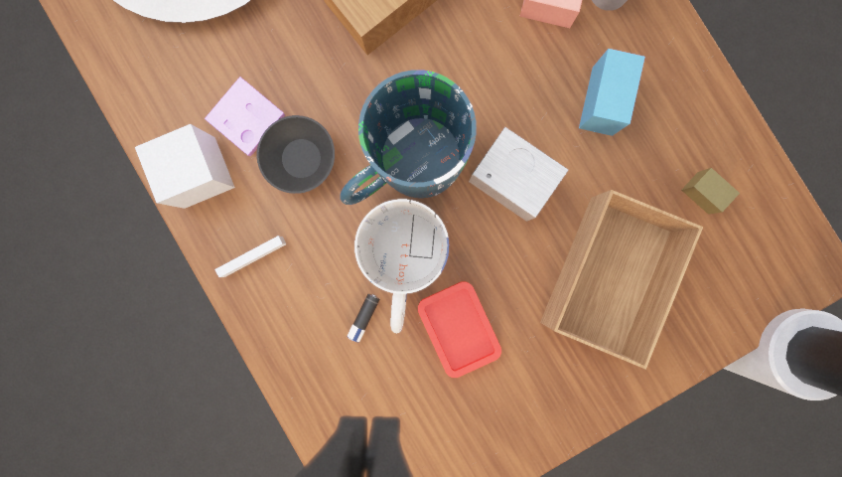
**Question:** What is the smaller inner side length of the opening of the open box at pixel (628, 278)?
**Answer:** 8.6 centimetres

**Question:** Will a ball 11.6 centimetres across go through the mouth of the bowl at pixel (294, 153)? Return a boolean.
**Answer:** False

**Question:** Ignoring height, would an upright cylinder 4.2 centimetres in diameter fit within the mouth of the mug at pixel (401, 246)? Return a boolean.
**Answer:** True

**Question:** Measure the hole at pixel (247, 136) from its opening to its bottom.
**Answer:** 0.5 centimetres

